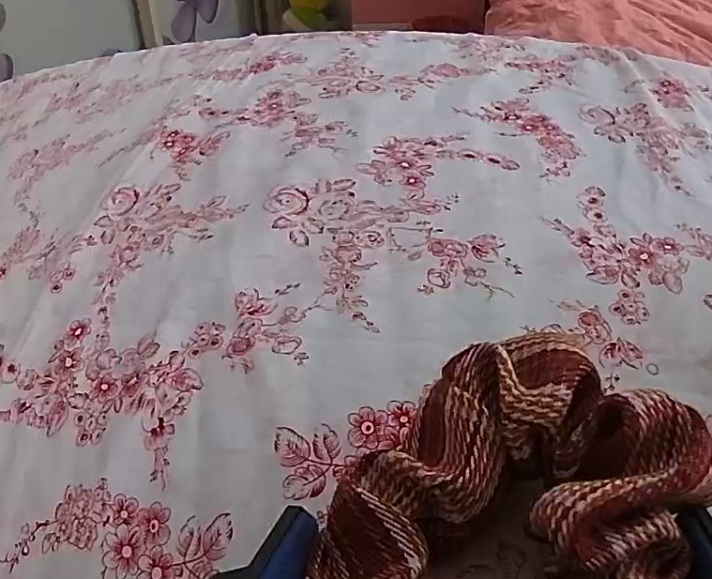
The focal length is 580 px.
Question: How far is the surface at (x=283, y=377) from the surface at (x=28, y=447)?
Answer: Roughly 0.082 m

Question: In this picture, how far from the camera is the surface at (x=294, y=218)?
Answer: Roughly 0.207 m

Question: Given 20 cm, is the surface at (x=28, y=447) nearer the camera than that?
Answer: Yes

